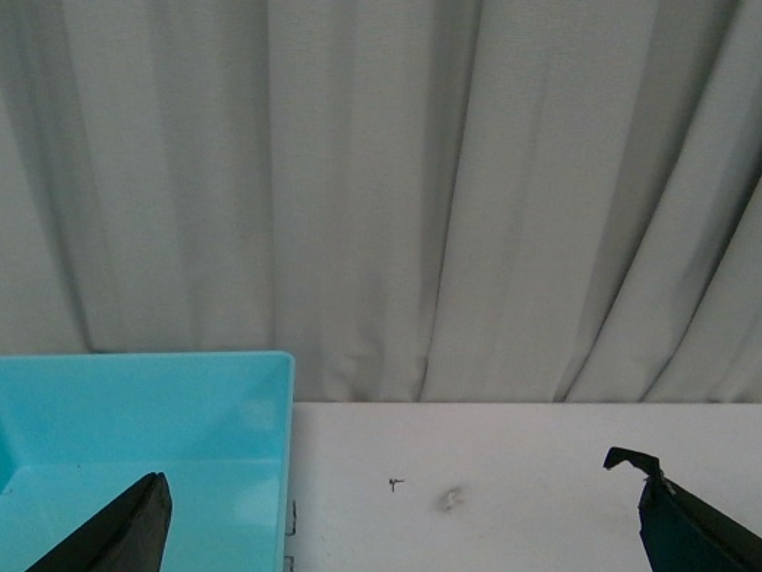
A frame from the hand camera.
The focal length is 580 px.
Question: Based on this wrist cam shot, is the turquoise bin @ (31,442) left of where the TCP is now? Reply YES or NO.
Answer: YES

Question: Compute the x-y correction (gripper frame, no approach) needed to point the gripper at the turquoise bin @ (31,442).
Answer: left: 0.259 m and down: 0.224 m

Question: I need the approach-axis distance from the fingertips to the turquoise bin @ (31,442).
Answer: 0.291 m

